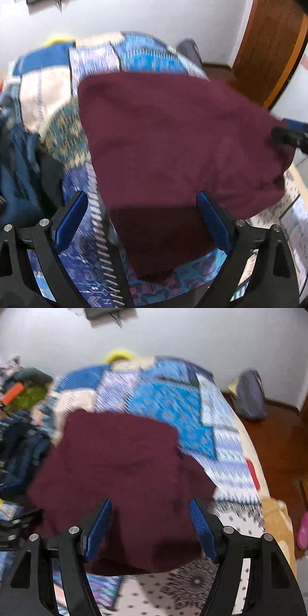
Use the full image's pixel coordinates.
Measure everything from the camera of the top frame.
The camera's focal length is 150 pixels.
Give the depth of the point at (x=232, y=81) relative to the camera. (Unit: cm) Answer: 150.9
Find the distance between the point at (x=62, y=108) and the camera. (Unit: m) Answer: 0.286
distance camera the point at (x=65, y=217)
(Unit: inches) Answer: 2.8
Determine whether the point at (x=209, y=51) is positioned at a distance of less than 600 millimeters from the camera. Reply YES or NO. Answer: NO
